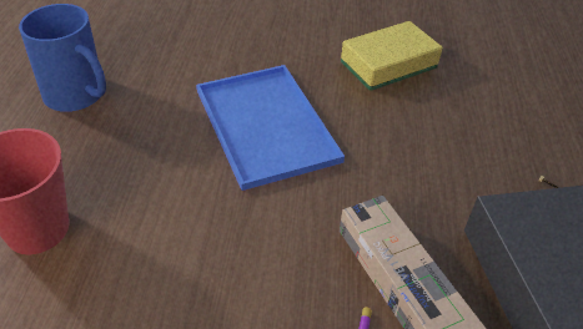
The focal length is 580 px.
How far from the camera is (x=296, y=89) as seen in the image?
716mm

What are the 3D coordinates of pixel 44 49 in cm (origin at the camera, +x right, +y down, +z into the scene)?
(-27.5, -12.8, 61.2)

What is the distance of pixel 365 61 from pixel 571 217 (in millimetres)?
295

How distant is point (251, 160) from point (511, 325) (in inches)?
11.60

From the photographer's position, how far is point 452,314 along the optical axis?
48.8 cm

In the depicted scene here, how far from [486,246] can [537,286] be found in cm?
6.6

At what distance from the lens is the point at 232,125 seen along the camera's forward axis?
673 millimetres

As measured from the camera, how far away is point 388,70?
28.34 inches

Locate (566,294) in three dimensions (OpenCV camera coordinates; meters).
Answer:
(0.216, 0.102, 0.485)

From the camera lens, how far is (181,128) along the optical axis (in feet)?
2.19

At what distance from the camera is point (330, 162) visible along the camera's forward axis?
635mm

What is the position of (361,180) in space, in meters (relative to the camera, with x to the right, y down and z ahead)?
(0.074, 0.016, 0.628)

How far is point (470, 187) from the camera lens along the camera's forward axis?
0.63 metres

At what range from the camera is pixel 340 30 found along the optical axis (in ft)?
2.69

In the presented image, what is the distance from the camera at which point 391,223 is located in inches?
21.53
